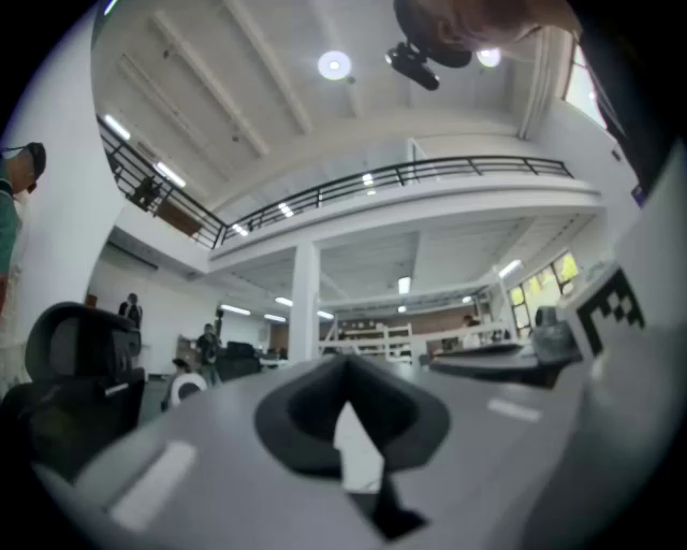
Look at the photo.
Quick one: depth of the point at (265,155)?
About 12.3 ft from the camera.
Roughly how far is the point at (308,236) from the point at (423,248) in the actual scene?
Around 5.4 ft.
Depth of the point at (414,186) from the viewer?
Somewhere near 5.4 ft.
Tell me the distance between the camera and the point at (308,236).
The depth is 6.4 ft.
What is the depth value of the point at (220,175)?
13.0 ft or so.
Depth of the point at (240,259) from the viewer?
Depth: 7.5 ft.
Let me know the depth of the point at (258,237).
It's roughly 7.2 ft from the lens.
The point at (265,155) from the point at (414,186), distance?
Somewhere around 14.6 ft.
